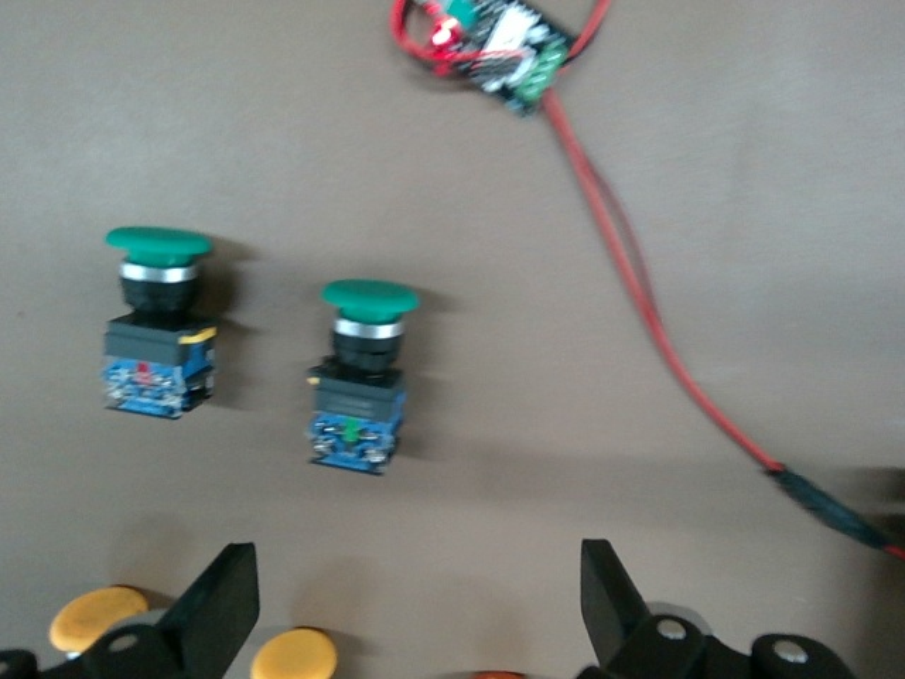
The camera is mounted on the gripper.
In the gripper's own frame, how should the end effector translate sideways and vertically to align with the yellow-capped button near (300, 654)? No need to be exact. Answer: 7cm left, 10cm down.
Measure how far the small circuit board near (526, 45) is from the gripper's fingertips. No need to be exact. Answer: About 19cm.
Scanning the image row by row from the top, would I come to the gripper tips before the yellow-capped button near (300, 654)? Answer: Yes.
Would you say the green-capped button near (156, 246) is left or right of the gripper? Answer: Left.
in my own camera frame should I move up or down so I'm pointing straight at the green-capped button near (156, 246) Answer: Up.
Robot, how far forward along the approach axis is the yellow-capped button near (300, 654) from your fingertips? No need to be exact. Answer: About 9cm.
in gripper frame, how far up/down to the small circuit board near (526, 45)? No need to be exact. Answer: 17cm up.
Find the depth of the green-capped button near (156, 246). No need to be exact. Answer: About 22cm.
